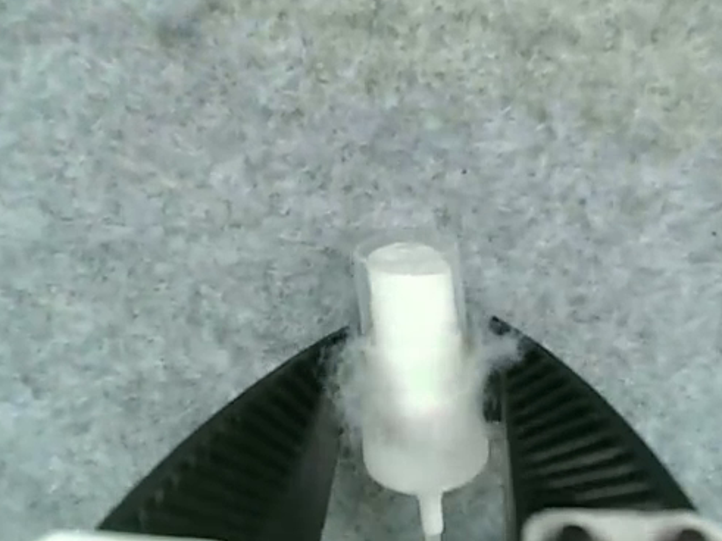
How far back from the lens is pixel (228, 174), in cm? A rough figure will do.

11cm.

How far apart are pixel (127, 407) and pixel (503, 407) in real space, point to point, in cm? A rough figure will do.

7cm.

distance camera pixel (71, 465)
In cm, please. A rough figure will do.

14cm.

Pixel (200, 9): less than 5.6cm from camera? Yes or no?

No.

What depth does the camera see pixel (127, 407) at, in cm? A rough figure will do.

13cm.

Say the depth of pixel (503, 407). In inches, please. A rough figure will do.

4in.

